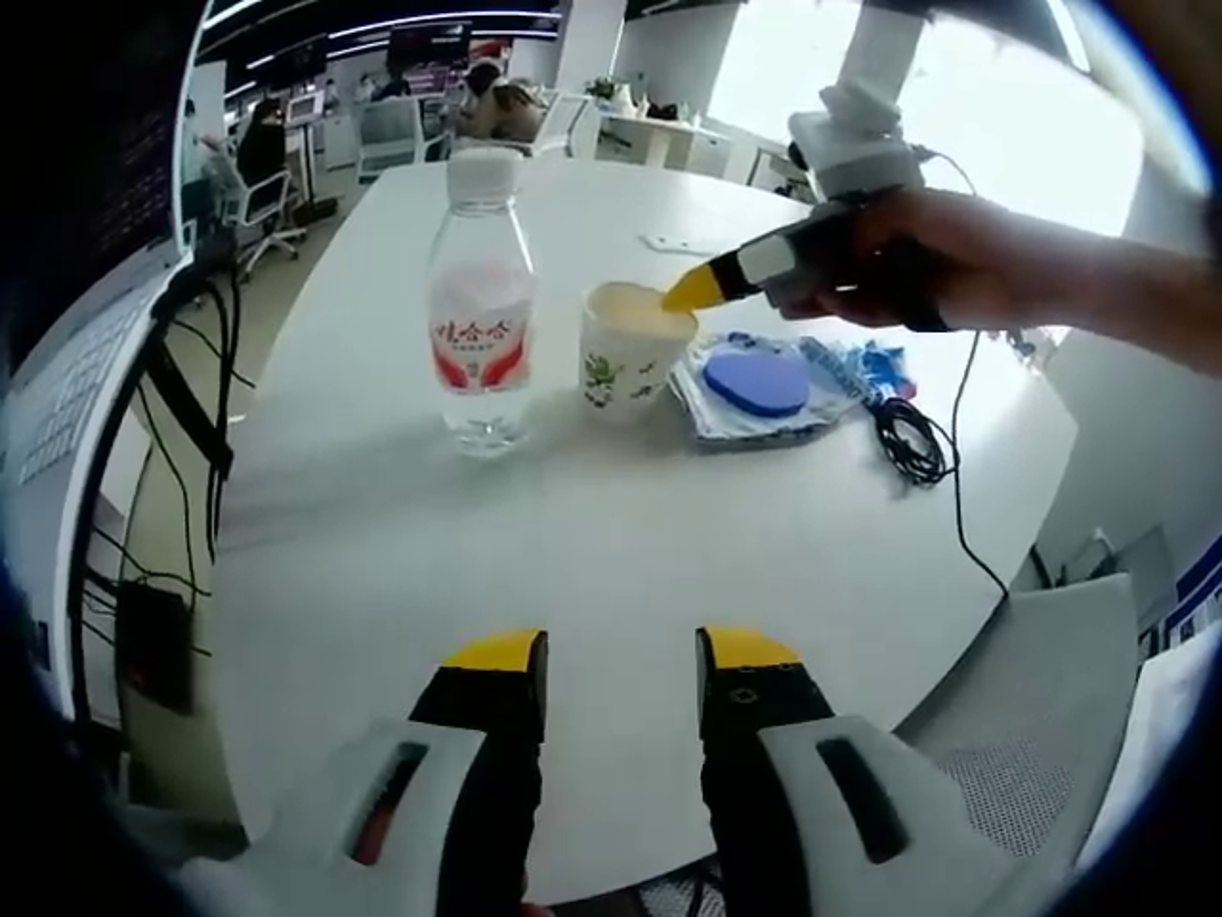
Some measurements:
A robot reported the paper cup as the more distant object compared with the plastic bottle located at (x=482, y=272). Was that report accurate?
yes
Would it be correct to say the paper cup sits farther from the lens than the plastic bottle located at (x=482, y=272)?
yes
